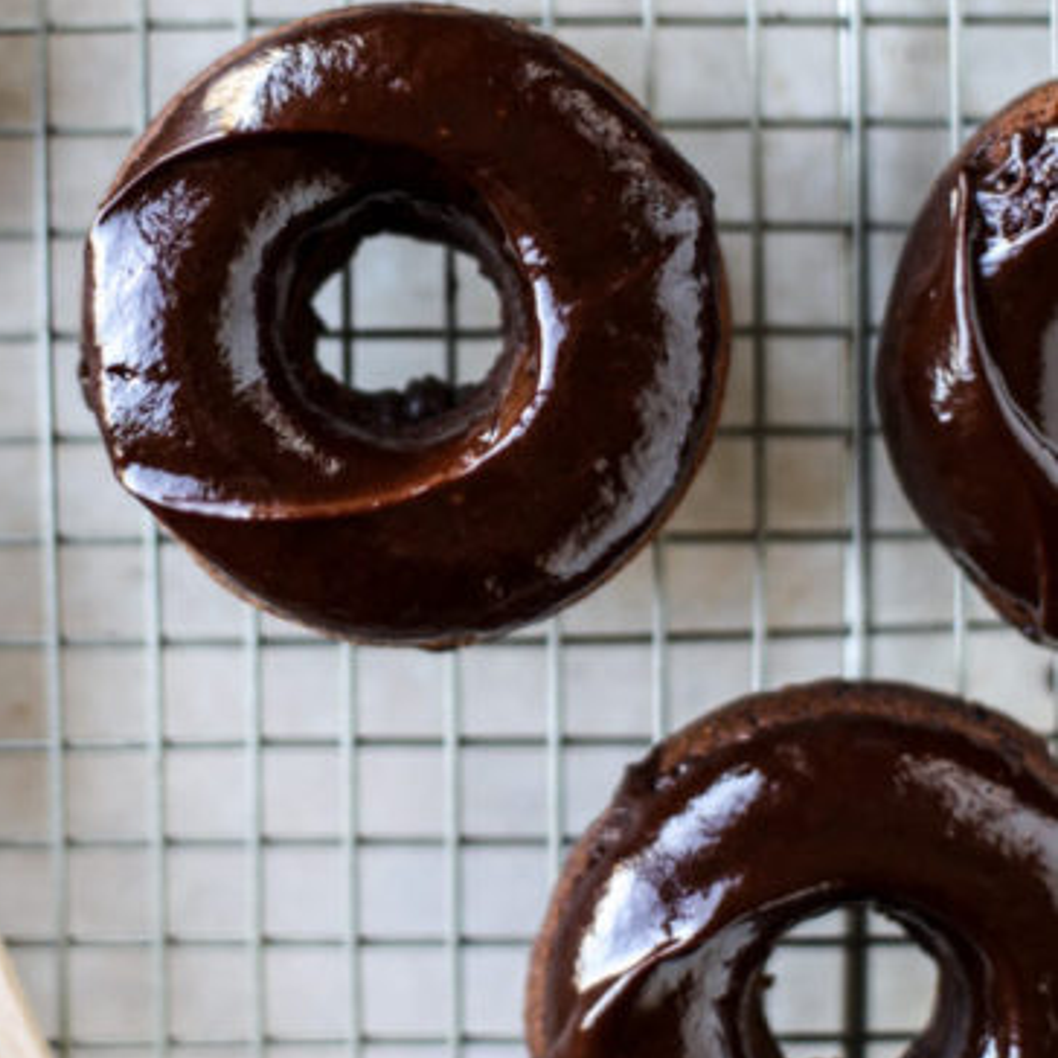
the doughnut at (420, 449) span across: 7.9cm
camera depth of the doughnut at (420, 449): 36.9cm
